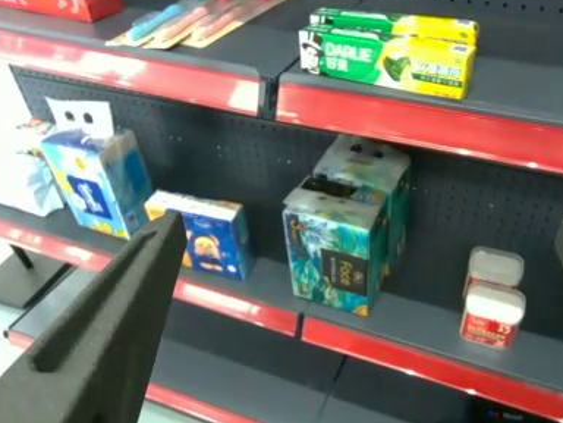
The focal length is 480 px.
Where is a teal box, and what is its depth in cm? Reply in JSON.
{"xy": [96, 163], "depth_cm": 76.4}
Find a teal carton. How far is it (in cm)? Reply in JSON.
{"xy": [362, 163], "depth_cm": 73.7}
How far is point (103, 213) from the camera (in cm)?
83.2
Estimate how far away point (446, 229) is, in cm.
84.7
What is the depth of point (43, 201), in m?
0.897
